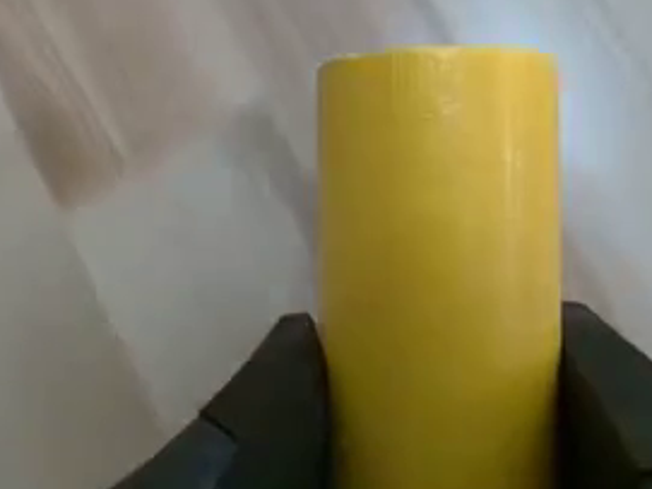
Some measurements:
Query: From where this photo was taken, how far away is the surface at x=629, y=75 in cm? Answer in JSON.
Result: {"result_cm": 13.7}
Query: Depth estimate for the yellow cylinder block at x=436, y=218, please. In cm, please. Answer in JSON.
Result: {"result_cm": 8.4}
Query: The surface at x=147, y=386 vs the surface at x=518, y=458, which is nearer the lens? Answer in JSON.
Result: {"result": "surface at x=518, y=458"}
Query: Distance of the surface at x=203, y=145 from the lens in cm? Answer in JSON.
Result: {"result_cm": 14.2}
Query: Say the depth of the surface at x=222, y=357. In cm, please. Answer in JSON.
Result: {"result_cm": 14.0}
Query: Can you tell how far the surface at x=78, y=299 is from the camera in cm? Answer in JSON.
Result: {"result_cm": 14.2}
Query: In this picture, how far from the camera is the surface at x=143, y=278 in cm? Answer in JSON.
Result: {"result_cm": 14.2}
